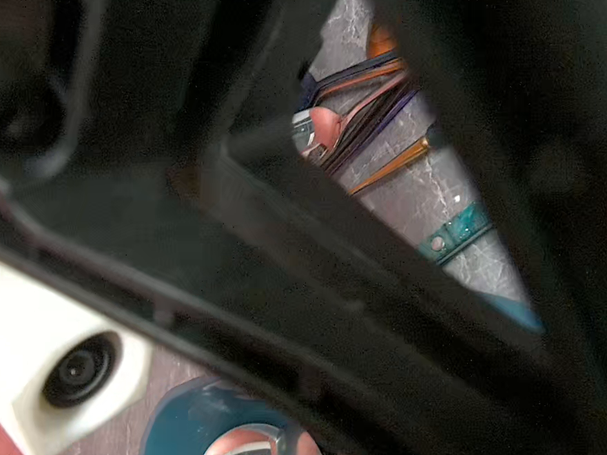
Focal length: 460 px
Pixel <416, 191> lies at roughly 245mm from the camera.
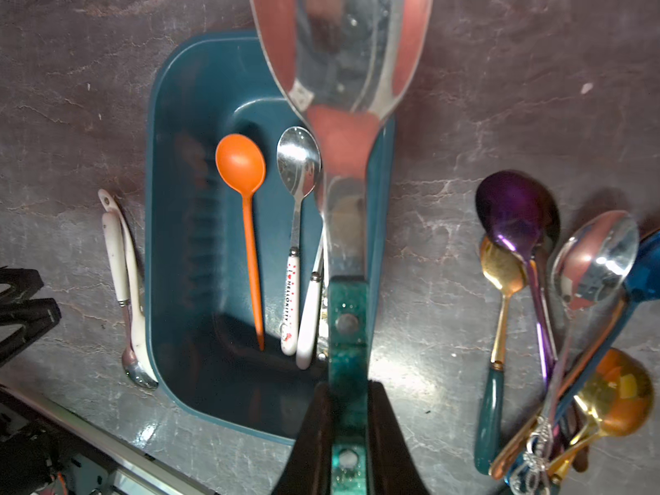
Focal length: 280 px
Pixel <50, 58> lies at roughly 297mm from the camera.
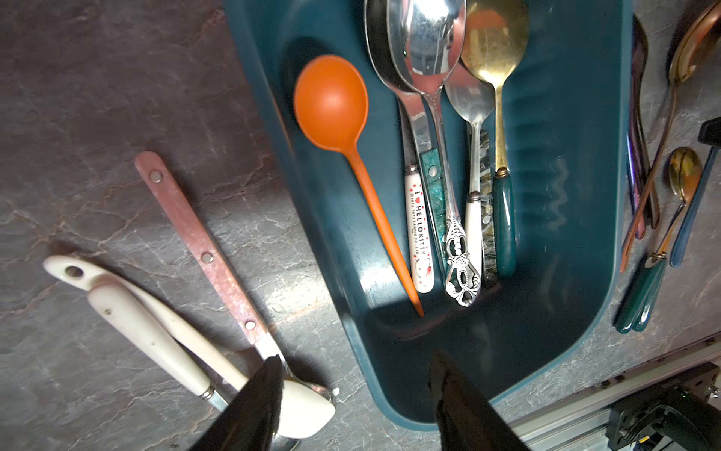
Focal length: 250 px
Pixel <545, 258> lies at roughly 186mm from the camera.
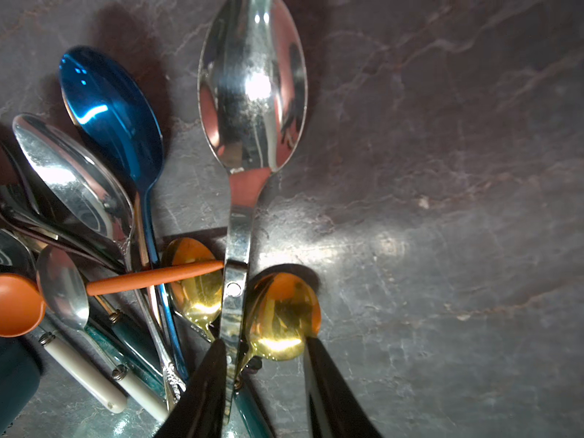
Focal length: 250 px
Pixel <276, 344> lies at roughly 129mm from the camera.
